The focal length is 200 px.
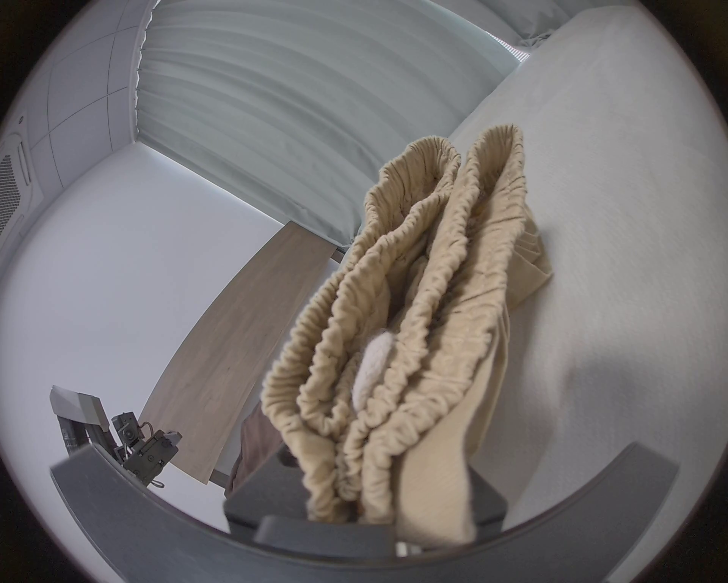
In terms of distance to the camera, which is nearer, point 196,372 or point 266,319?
point 196,372

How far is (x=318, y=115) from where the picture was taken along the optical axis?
780 mm

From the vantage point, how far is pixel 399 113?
26.96 inches

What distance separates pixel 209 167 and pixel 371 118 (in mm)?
1206

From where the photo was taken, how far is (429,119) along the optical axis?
67.3cm

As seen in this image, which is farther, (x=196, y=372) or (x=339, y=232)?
(x=339, y=232)

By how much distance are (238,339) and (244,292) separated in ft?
0.838

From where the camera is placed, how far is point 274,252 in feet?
3.722

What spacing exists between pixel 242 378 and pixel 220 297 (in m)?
0.424

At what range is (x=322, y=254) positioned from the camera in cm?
128.3

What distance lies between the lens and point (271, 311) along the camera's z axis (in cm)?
96.3

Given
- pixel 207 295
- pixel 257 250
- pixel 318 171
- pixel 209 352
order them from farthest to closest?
1. pixel 257 250
2. pixel 318 171
3. pixel 207 295
4. pixel 209 352

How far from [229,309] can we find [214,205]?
33.16 inches

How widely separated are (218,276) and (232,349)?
0.444 m

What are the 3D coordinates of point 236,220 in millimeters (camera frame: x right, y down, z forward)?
(-870, -493, 1163)

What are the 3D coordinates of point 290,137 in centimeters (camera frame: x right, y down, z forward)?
(-40.4, -85.6, 88.1)

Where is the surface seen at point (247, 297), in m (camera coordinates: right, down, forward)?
(-0.601, 0.027, 0.936)

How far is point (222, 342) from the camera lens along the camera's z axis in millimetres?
776

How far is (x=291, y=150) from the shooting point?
0.934 m

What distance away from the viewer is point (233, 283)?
931mm

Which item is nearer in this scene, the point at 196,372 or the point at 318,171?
the point at 196,372

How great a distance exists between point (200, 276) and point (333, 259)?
843mm

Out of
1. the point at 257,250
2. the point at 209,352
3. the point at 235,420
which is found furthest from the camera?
the point at 257,250
